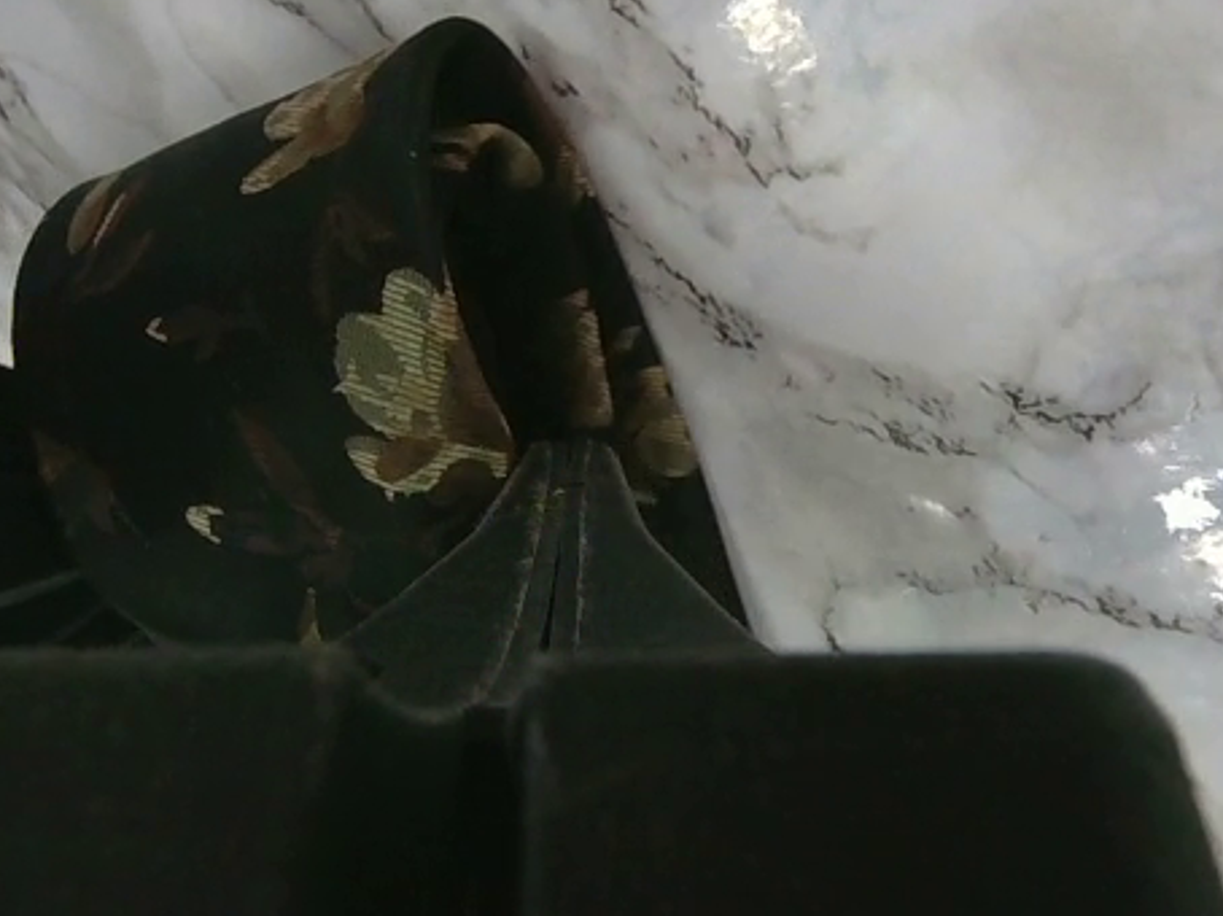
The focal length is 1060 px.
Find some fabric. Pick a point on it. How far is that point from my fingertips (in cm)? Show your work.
Where the fingertips would meet: pixel (572, 463), depth ≈ 14.9 cm
Fabric: pixel (305, 330), depth ≈ 13.4 cm
Ahead = object depth − fingertip depth = 13.4 − 14.9 = -1.5 cm
Right of the fingertips ≈ -3.3 cm
Down from the fingertips ≈ -1.9 cm
Total distance = √(ahead² + right² + down²) = √((-1.5)² + (-3.3)² + (-1.9)²) = 4.1 cm
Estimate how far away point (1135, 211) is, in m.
0.135
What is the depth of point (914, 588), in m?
0.171
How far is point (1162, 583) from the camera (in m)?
0.154
